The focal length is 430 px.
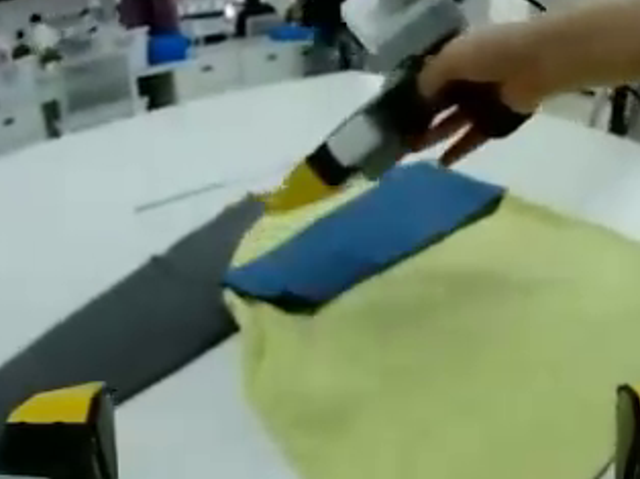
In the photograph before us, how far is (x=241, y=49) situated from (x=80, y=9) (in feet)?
14.762

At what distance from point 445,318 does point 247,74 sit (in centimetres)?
238.9

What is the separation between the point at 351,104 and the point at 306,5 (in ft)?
6.082

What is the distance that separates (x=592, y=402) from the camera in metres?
0.207

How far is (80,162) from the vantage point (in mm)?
712

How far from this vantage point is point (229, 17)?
4633 millimetres

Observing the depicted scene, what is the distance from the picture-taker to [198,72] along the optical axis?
2242 mm

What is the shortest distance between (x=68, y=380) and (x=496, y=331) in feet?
0.999

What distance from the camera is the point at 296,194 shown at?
0.312 metres

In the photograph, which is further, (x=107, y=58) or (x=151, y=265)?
(x=107, y=58)

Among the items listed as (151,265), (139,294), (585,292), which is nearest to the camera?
(585,292)

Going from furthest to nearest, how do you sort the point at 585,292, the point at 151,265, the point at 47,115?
the point at 47,115
the point at 151,265
the point at 585,292

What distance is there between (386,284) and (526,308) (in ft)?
0.361

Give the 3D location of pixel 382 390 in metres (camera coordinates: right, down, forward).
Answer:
(0.035, 0.090, 0.245)

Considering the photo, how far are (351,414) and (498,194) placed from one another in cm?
30.5

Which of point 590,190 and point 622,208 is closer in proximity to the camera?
point 622,208

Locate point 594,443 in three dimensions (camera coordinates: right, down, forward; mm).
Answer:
(146, 116, 184)

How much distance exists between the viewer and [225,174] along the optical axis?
57.8 centimetres

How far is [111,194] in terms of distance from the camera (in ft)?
1.824

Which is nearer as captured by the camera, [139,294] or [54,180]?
[139,294]

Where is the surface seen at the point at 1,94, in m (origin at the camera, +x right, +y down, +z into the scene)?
(-1.750, -0.722, 1.767)

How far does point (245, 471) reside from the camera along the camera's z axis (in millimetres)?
204

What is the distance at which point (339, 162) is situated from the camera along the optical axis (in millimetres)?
284
